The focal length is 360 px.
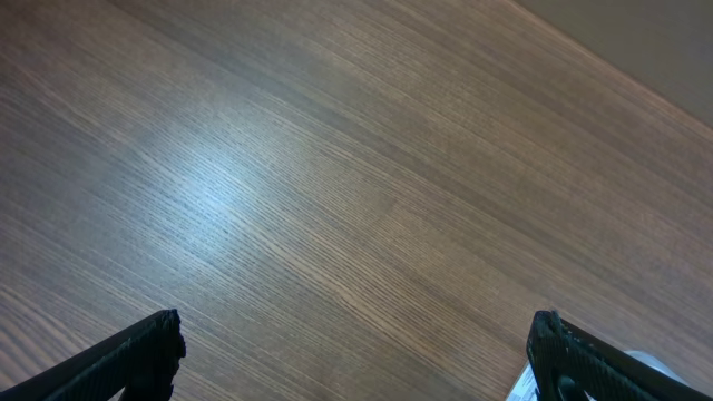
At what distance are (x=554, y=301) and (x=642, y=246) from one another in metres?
0.114

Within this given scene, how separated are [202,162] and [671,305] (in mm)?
441

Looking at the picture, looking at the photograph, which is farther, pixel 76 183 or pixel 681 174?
pixel 681 174

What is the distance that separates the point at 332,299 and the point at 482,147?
20.1 centimetres

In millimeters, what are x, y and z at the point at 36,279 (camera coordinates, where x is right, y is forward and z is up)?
(-234, 260, -57)

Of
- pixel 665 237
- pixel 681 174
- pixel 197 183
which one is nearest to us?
pixel 197 183

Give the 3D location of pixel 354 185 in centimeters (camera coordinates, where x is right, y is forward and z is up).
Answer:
(-0.2, 31.8, 1.4)

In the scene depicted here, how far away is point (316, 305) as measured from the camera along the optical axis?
0.934ft

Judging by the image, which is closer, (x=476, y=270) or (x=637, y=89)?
(x=476, y=270)

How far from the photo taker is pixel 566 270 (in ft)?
1.067

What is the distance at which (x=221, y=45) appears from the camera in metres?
0.339

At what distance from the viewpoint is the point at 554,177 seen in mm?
351

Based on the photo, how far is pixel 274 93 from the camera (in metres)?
0.332

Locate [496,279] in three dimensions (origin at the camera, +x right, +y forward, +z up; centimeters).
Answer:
(12.0, 31.3, -6.8)

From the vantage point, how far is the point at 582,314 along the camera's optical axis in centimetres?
31.5

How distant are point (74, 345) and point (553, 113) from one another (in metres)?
0.462

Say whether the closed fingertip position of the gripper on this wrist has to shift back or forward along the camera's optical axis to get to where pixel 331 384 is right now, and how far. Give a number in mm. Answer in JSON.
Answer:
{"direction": "forward", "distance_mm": 175}

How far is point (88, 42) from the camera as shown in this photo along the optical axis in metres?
0.319

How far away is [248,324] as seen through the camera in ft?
0.896

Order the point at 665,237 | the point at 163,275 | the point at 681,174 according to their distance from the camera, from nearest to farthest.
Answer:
the point at 163,275 → the point at 665,237 → the point at 681,174

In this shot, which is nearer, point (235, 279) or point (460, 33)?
point (235, 279)

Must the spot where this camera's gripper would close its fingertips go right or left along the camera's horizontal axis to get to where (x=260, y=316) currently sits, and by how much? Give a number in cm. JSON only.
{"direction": "left", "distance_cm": 7.3}

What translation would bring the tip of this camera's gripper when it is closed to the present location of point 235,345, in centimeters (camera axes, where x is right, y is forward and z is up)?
(-9.0, 17.2, -7.4)

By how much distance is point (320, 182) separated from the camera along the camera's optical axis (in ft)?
1.031

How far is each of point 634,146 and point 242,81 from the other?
0.402 m

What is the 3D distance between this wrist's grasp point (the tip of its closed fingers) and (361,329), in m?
0.201

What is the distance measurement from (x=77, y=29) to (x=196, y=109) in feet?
0.435
